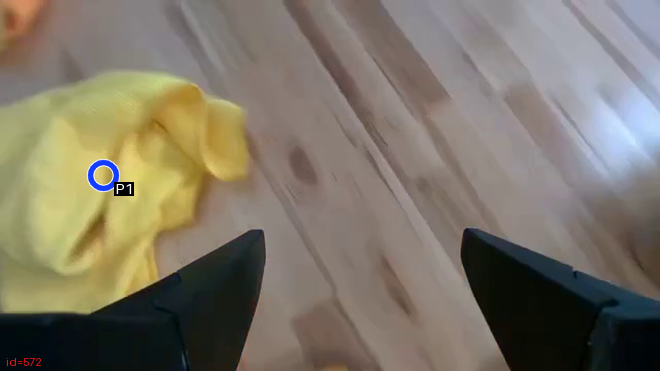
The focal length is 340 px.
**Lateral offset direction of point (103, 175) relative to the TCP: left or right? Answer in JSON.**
{"estimate": "left"}

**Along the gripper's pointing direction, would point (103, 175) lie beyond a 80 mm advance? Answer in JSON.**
{"estimate": true}

